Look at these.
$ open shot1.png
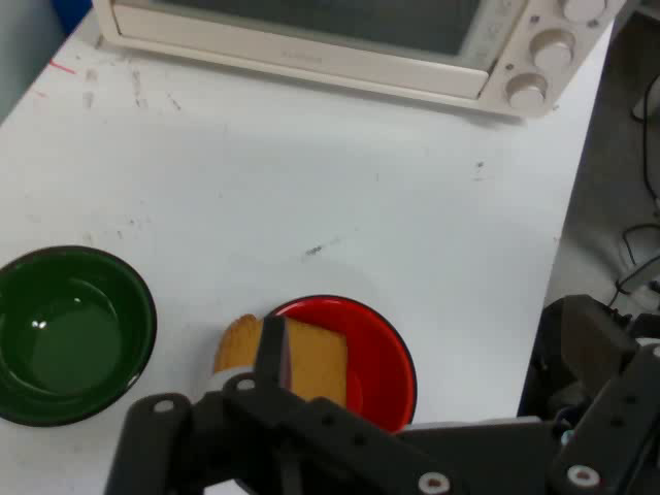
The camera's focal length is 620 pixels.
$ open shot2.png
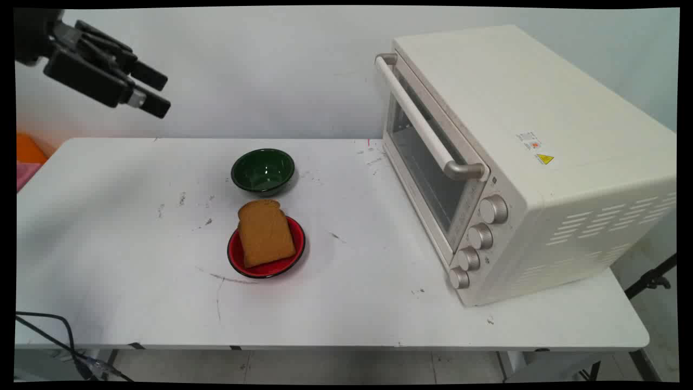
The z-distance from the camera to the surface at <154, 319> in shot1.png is 561 mm.
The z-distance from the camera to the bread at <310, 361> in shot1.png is 548 mm.
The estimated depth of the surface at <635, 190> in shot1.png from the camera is 1616 mm.
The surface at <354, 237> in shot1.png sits 671 mm from the camera.
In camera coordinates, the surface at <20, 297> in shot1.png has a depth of 560 mm.
